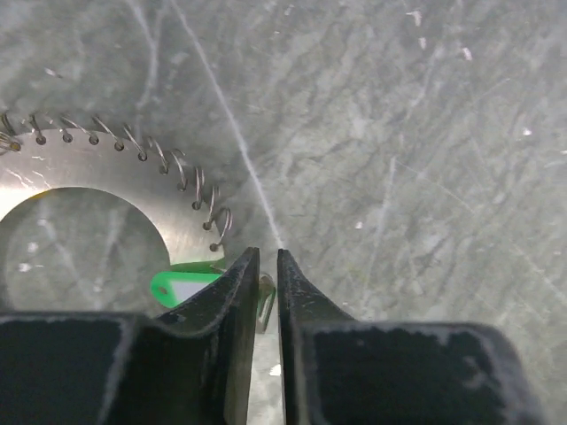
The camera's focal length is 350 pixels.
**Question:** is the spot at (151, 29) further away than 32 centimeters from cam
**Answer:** No

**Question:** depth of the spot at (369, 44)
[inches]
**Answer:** Around 8.0 inches

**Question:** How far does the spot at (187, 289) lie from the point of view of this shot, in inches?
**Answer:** Around 7.1 inches

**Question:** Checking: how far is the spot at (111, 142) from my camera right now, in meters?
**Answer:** Around 0.176 meters

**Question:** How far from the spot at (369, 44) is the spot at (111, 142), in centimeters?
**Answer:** Around 15.5 centimeters

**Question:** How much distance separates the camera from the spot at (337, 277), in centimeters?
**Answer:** Around 20.7 centimeters

